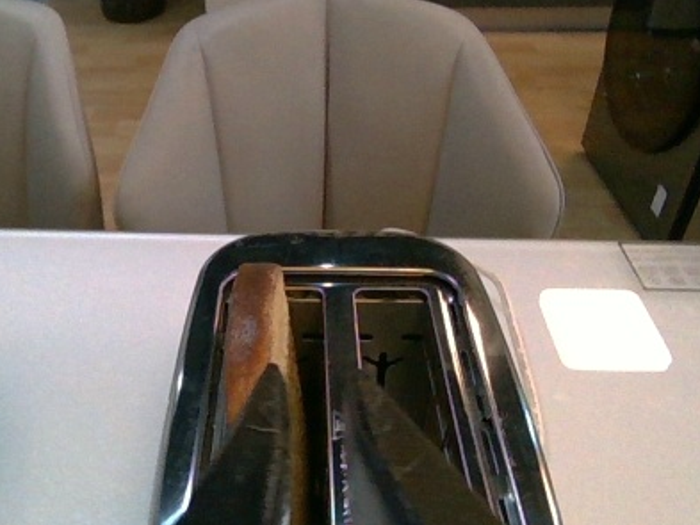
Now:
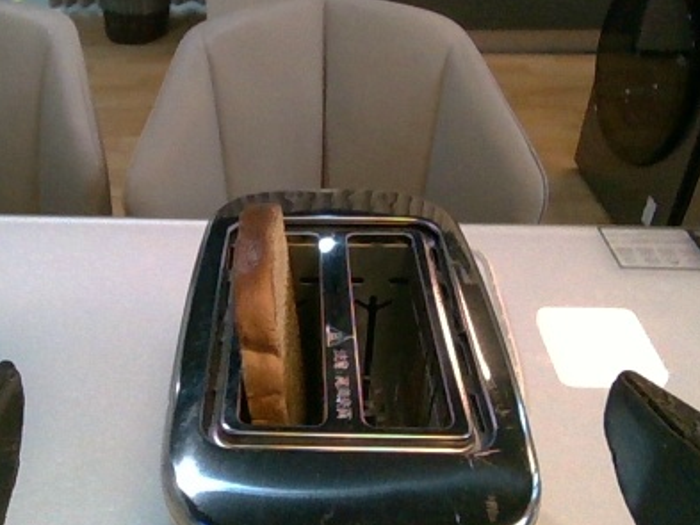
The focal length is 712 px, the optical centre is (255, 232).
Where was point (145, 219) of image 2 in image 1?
[137, 233]
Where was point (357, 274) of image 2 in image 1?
[365, 332]
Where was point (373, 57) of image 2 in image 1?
[379, 55]
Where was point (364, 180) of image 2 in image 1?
[369, 187]
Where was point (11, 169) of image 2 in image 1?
out of view
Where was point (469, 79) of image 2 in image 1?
[481, 79]
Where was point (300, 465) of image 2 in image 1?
out of view
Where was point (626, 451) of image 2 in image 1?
on the gripper
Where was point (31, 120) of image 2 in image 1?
[18, 121]
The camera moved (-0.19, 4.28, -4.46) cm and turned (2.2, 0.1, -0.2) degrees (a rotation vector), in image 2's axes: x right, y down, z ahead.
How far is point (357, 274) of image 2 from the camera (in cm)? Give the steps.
Same point in image 1: (365, 332)
Lens distortion: small
Corrected for the turn = (365, 332) rotated by (-2.2, -0.1, 0.2) degrees = (364, 360)
Shift in y = 360 − 274 = 86 px
Pixels from centre = 360 − 232 = 128 px
Depth = (focal length × move down − pixels from centre × move ahead) ÷ shift = (712 × 4.28 − 128 × (-4.46)) ÷ 86 = (3047.36 − (-570.88)) ÷ 86 = 3618.24 ÷ 86 = 42.1 cm
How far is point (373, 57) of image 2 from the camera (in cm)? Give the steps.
Same point in image 1: (379, 55)
Lens distortion: small
Corrected for the turn = (379, 55) rotated by (-2.2, -0.1, 0.2) degrees = (377, 84)
Shift in y = 84 − 57 = 27 px
Pixels from centre = 84 − 232 = -148 px
Depth = (focal length × move down − pixels from centre × move ahead) ÷ shift = (712 × 4.28 − (-148) × (-4.46)) ÷ 27 = (3047.36 − 660.08) ÷ 27 = 2387.28 ÷ 27 = 88.4 cm
